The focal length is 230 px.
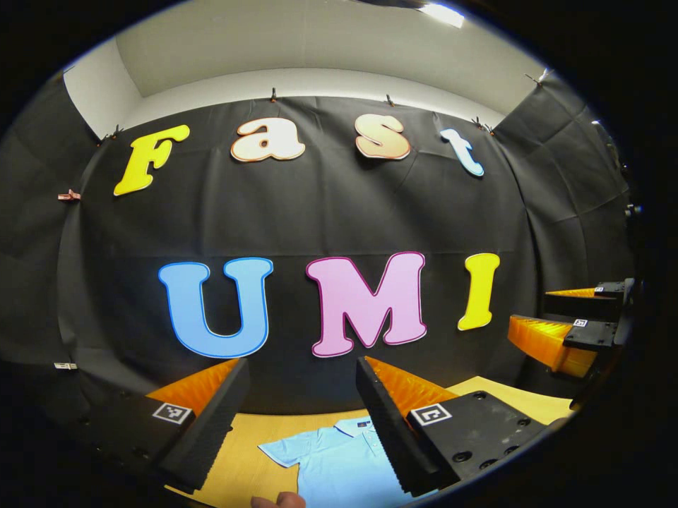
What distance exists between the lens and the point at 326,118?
689 millimetres

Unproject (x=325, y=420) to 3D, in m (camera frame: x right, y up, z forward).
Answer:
(-0.015, -0.616, 0.547)

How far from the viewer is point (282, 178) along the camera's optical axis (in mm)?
619

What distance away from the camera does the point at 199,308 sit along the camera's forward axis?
52.1 cm

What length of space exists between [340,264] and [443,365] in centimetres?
56.6

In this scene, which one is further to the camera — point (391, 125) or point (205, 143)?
point (391, 125)

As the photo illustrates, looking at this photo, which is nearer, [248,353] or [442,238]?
[248,353]

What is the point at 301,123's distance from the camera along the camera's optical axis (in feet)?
2.205

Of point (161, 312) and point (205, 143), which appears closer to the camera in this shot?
point (161, 312)

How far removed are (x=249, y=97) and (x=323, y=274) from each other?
35.29 inches

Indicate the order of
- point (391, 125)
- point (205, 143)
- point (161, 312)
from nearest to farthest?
point (161, 312), point (205, 143), point (391, 125)

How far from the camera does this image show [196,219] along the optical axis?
0.548m

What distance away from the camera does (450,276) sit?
0.668 metres

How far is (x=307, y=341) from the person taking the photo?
1.899ft

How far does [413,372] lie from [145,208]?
1.074m

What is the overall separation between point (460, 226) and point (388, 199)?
0.275m

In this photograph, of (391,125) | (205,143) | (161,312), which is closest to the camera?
(161,312)

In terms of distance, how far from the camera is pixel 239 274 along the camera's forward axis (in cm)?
55.5

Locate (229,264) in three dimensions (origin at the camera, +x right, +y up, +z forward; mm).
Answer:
(-291, -32, 551)

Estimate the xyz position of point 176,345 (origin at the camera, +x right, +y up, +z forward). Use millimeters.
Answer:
(-477, -316, 498)

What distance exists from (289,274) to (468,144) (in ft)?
3.063

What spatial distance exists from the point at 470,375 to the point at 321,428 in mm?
626

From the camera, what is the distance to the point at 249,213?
1.922 ft
